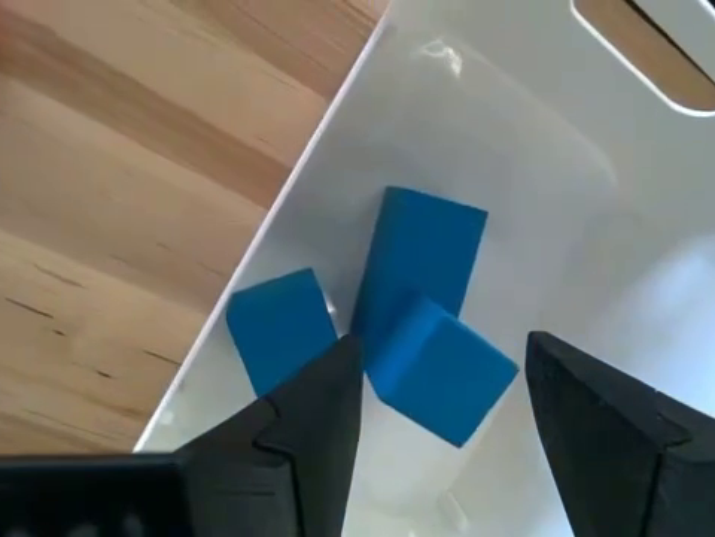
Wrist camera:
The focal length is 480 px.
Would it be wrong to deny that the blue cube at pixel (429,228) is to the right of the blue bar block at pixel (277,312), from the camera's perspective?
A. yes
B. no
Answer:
A
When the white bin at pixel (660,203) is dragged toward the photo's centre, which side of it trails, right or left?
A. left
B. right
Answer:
B
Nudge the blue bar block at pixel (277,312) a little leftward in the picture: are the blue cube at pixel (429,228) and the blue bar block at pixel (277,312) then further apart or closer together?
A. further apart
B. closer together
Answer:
A
